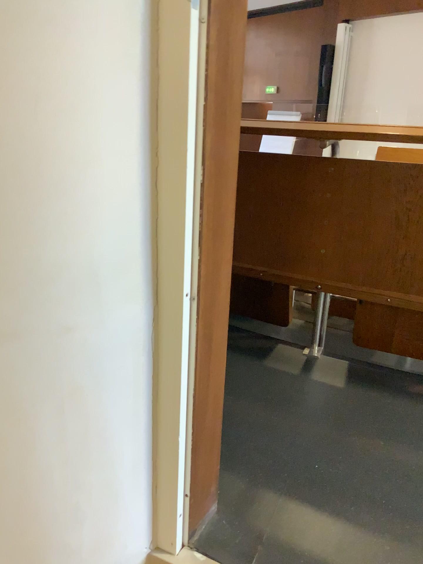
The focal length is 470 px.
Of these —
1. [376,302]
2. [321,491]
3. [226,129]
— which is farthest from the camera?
[376,302]

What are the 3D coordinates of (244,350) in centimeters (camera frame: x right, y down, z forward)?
(12, 27, 169)

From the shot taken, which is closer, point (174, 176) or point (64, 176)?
point (64, 176)

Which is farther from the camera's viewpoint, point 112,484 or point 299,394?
point 299,394

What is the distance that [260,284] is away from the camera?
6.17 ft

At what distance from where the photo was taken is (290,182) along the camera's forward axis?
5.05ft

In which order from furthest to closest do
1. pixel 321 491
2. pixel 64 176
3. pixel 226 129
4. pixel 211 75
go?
pixel 321 491, pixel 226 129, pixel 211 75, pixel 64 176

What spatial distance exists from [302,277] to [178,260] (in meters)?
1.00

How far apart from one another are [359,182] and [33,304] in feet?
3.66

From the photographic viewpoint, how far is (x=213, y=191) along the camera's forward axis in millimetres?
718

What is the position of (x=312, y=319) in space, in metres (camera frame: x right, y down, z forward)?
(0.40, 0.17, 1.81)

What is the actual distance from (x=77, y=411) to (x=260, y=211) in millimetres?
1091

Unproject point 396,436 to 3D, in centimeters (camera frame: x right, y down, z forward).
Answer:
(49, 43, 124)

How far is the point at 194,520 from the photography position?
92cm

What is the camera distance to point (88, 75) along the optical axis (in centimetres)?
58

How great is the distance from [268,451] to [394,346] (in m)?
0.74

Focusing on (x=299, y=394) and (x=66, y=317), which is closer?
(x=66, y=317)

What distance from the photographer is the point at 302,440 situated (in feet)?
3.97

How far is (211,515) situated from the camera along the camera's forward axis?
37.8 inches

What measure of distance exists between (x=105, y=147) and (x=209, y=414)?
514 millimetres

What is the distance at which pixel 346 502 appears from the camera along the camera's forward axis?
102 cm

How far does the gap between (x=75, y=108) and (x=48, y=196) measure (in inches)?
4.5

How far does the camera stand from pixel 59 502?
0.73 meters
